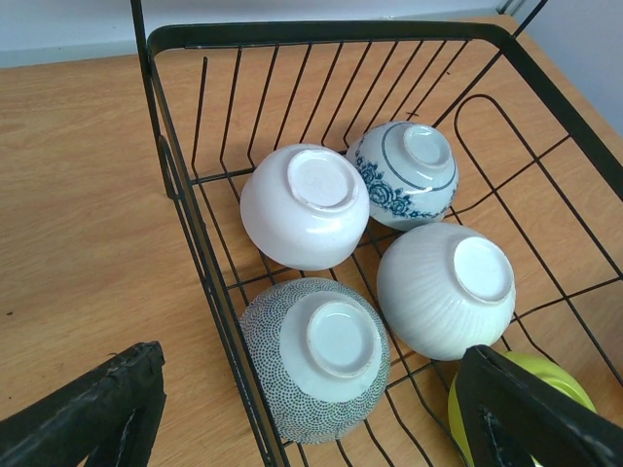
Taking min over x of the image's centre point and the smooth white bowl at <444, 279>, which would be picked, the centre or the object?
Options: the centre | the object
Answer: the centre
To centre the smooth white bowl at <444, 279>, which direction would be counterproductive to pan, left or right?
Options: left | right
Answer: left
